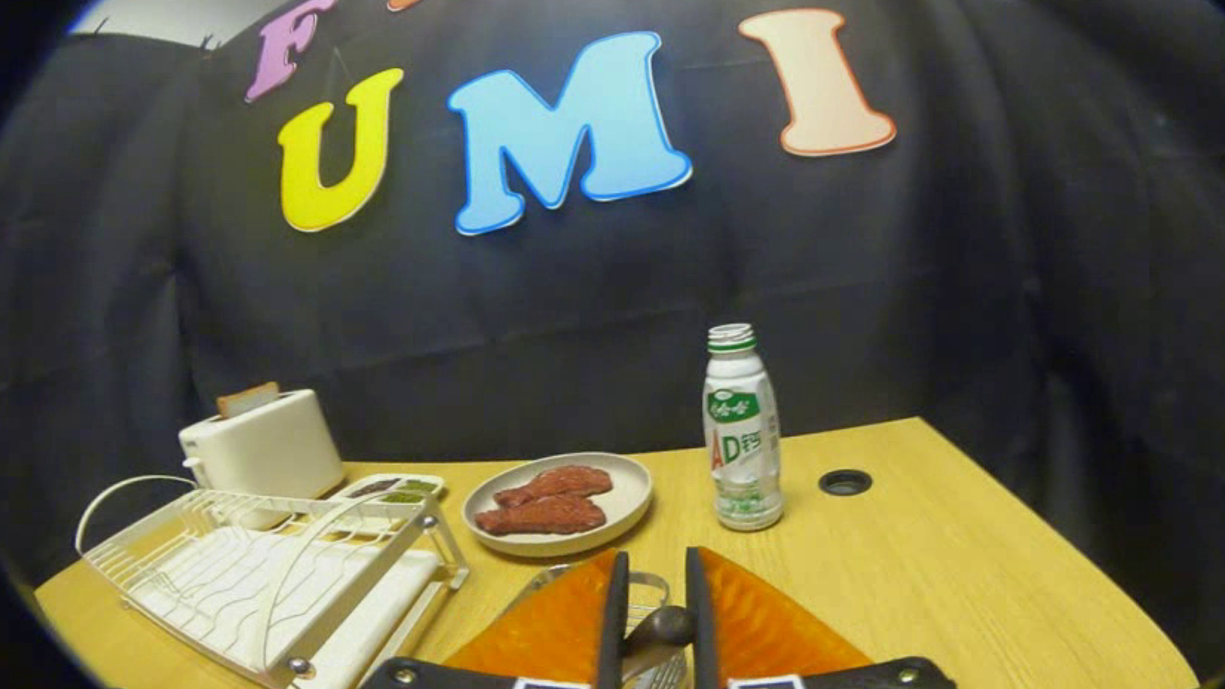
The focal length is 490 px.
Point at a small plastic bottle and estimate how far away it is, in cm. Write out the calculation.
Pixel: (740, 395)
Endpoints: (704, 429), (778, 425)
Apparent size = sqrt((778 - 704)**2 + (429 - 425)**2) = 74 px
True size ~ 6.0 cm
Distance from the camera = focal length * true size / apparent size = 490 * 6.0 / 74 = 39.7 cm
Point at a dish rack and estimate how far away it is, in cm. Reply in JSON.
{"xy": [297, 596], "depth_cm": 29.5}
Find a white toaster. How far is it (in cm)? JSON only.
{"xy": [265, 452], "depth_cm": 45.9}
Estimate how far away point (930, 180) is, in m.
0.552
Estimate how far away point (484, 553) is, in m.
0.413
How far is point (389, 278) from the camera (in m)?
0.657
